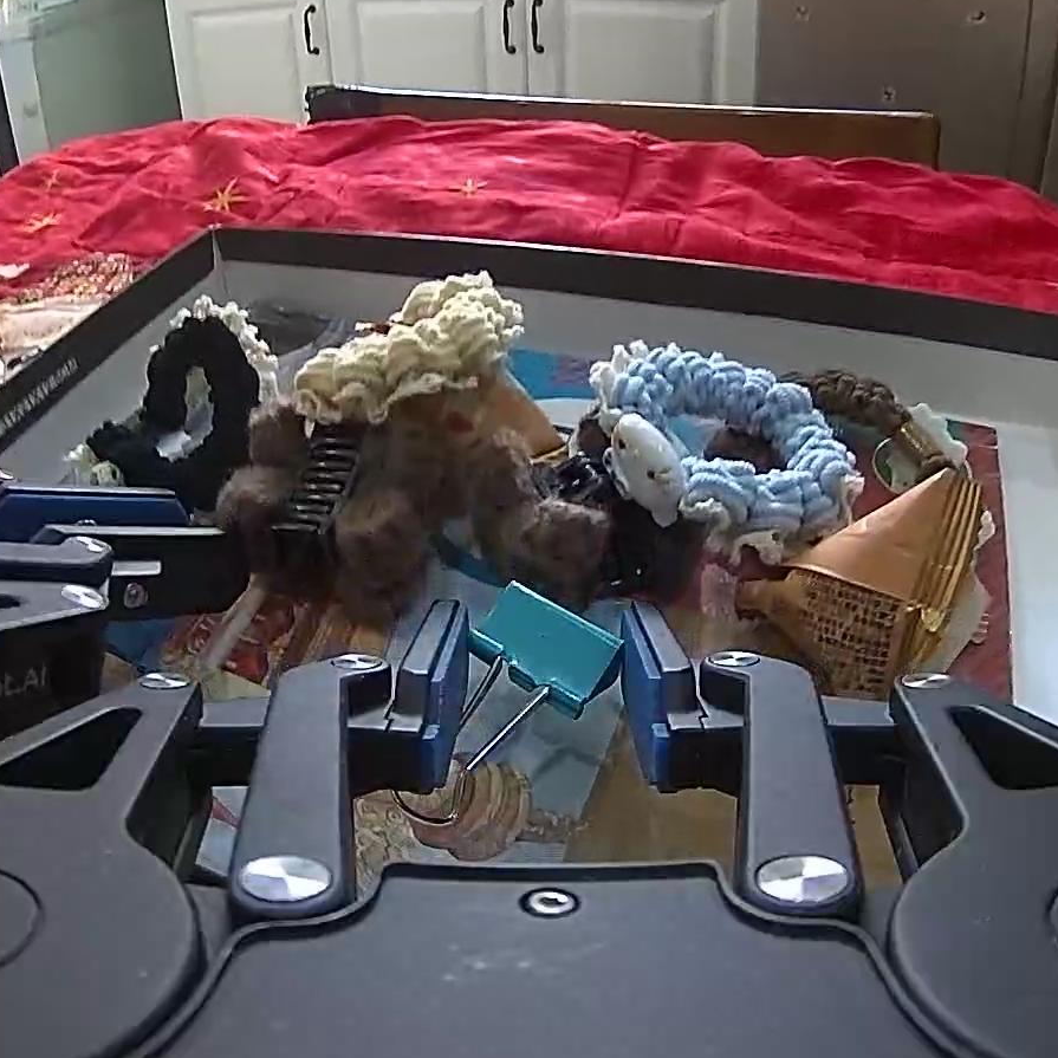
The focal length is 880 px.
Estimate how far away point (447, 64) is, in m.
1.677
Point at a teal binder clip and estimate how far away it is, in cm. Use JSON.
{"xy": [549, 647], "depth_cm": 13.3}
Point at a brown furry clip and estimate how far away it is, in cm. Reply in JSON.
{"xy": [388, 527], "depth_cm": 18.1}
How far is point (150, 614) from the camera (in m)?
0.155
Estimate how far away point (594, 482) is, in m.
0.192
